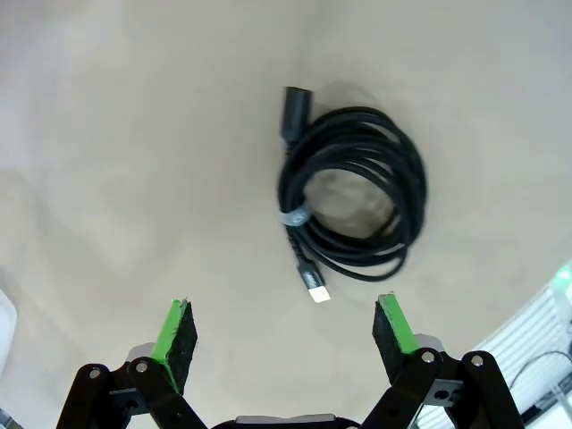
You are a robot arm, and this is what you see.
Query: Where along the depth axis is point column 78, row 397, counting from the camera in centimeters?
Result: 7.4 cm
Query: Where along the depth axis is point column 274, row 371, counting from the camera in centimeters?
Result: 28.5 cm
Query: Where along the depth axis is point column 522, row 326, counting from the camera in centimeters?
Result: 45.0 cm
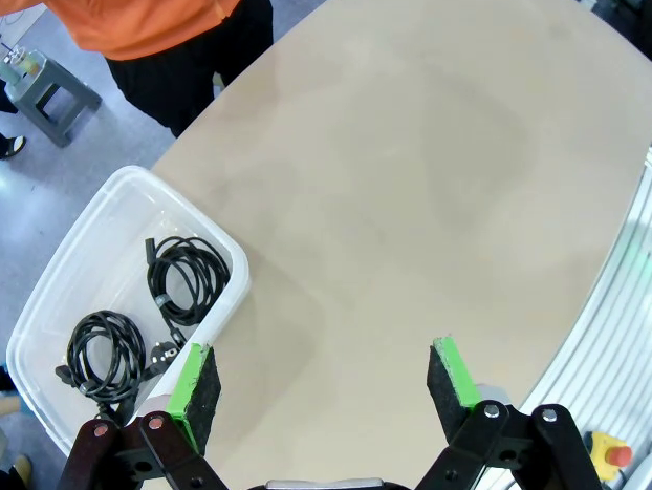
Query: Where along the depth axis is point column 298, row 402, counting from the camera in centimeters?
Result: 43.3 cm
Query: Where along the depth axis is point column 369, row 348, counting from the camera in centimeters?
Result: 44.2 cm
Query: Where along the depth axis is point column 74, row 50, counting from the camera in centimeters?
Result: 175.6 cm
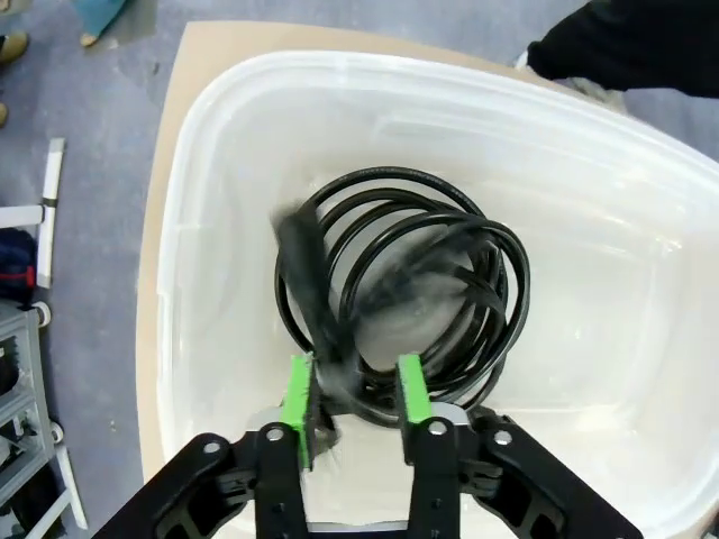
Query: Where along the depth axis is point column 100, row 365, counting from the camera in centimeters?
Result: 116.4 cm
Query: Where along the depth axis is point column 158, row 64, counting from the camera in centimeters?
Result: 100.9 cm
Query: Where along the depth axis is point column 102, row 228, counting from the camera in centimeters?
Result: 108.7 cm
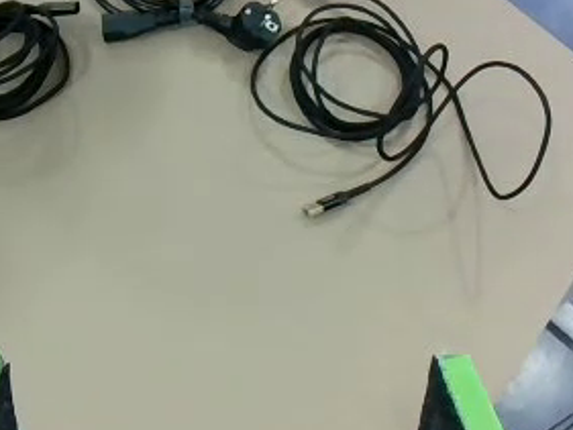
Query: Where along the depth axis is the coils at column 7, row 60, counting from the camera in centimeters?
Result: 54.2 cm
Query: Where along the depth axis is point column 567, row 9, counting from the camera in centimeters?
Result: 182.6 cm
Query: Where along the depth axis is point column 370, row 276, counting from the camera in centimeters?
Result: 56.3 cm
